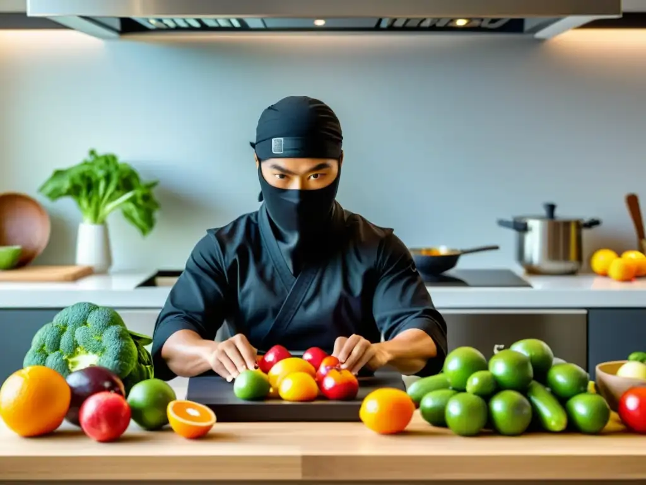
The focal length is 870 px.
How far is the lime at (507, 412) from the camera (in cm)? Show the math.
Endpoints: (509, 389), (509, 435)
Actual span ≈ 7.6 cm
Span in the image = 435 - 389 = 46 px
Distance = focal length · actual span / span in the image = 870 · 7.6 / 46 = 143.7 cm
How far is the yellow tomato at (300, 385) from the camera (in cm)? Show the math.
Endpoints: (277, 388), (319, 389)
Actual span ≈ 7.4 cm
Span in the image = √((319 - 277)² + (389 - 388)²) = 42 px
Distance = focal length · actual span / span in the image = 870 · 7.4 / 42 = 153.3 cm
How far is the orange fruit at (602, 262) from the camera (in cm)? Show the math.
Endpoints: (609, 249), (594, 273)
Actual span ≈ 10.7 cm
Span in the image = √((609 - 594)² + (273 - 249)²) = 28 px
Distance = focal length · actual span / span in the image = 870 · 10.7 / 28 = 332.5 cm
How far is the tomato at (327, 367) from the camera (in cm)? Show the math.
Endpoints: (316, 377), (339, 360)
Actual span ≈ 5.5 cm
Span in the image = √((339 - 316)² + (377 - 360)²) = 29 px
Distance = focal length · actual span / span in the image = 870 · 5.5 / 29 = 165.0 cm
